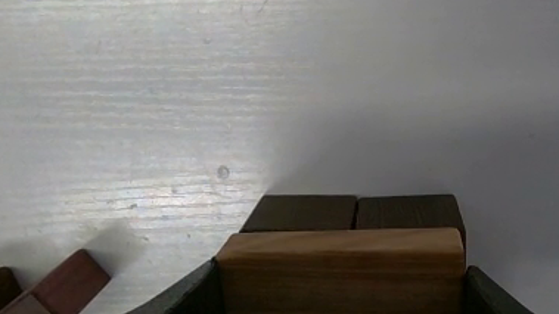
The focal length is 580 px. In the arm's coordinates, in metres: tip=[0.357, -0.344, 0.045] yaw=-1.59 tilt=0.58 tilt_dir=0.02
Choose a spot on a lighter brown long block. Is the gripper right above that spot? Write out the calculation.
Lighter brown long block: at (338, 310)
Where the gripper would land: (343, 271)
Error right in the image: about 0.000 m
Error up in the image: about -0.006 m
Image right, in the arm's axes = (cos(yaw), sin(yaw)) = (cos(-1.59), sin(-1.59)) = (-0.019, -1.000)
Image up, in the arm's axes = (-sin(yaw), cos(yaw)) = (1.000, -0.019)
Move = error right * image right + error up * image up = 0.000 * (-0.019, -1.000) + (-0.006) * (1.000, -0.019) = (-0.006, 0.000) m
Target = tip + move = (0.357, -0.344) + (-0.006, 0.000) = (0.351, -0.344) m
Length of the move = sqrt((-0.006)^2 + 0.000^2) = 0.006 m
Lined up (within 0.02 m)? 0.006 < 0.02, so yes
